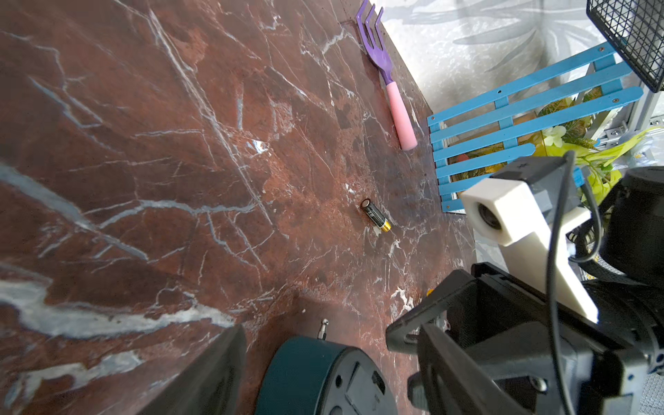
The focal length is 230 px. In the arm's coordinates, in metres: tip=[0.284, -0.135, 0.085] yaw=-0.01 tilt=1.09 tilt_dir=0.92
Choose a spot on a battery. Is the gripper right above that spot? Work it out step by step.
Battery: at (367, 205)
Spot straight below the gripper: (236, 322)
Error right in the picture ≈ 0.136 m
Error up in the picture ≈ 0.102 m
Picture right, in the arm's axes = (cos(yaw), sin(yaw)) = (cos(-0.01), sin(-0.01)) = (1.000, -0.010)
Picture up, in the arm's axes = (-sin(yaw), cos(yaw)) = (0.010, 1.000)
Move = error right × picture right + error up × picture up = 0.136 × (1.000, -0.010) + 0.102 × (0.010, 1.000) = (0.137, 0.101) m
New position = tip + move = (0.284, -0.135) + (0.137, 0.101) = (0.421, -0.034) m
Length of the move = √(0.137² + 0.101²) = 0.170 m
Lined up (within 0.02 m)? 0.170 ≥ 0.02, so no
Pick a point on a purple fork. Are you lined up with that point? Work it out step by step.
Purple fork: at (377, 51)
Spot straight below the gripper: (236, 322)
Error right in the picture ≈ 0.177 m
Error up in the picture ≈ 0.350 m
Picture right, in the arm's axes = (cos(yaw), sin(yaw)) = (cos(-0.01), sin(-0.01)) = (1.000, -0.010)
Picture up, in the arm's axes = (-sin(yaw), cos(yaw)) = (0.010, 1.000)
Move = error right × picture right + error up × picture up = 0.177 × (1.000, -0.010) + 0.350 × (0.010, 1.000) = (0.180, 0.348) m
New position = tip + move = (0.284, -0.135) + (0.180, 0.348) = (0.464, 0.213) m
Length of the move = √(0.180² + 0.348²) = 0.392 m
Lined up (within 0.02 m)? 0.392 ≥ 0.02, so no
